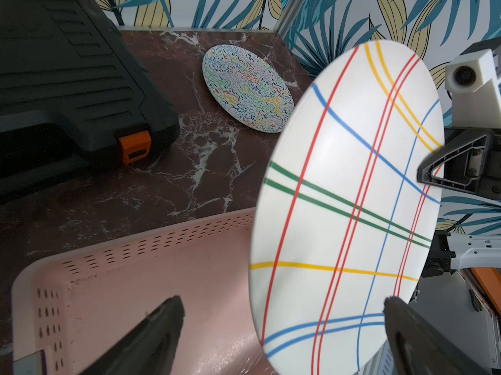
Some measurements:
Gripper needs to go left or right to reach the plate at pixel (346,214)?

Hmm, right.

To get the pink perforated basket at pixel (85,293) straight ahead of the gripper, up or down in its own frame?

In the gripper frame, the vertical direction toward the pink perforated basket at pixel (85,293) is down.

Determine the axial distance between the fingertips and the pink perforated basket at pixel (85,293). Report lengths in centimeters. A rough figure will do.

I'd say 10 centimeters.

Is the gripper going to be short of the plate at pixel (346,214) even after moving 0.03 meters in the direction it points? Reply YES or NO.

YES

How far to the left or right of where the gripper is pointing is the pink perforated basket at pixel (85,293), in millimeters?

For the pink perforated basket at pixel (85,293): 227 millimeters to the left.

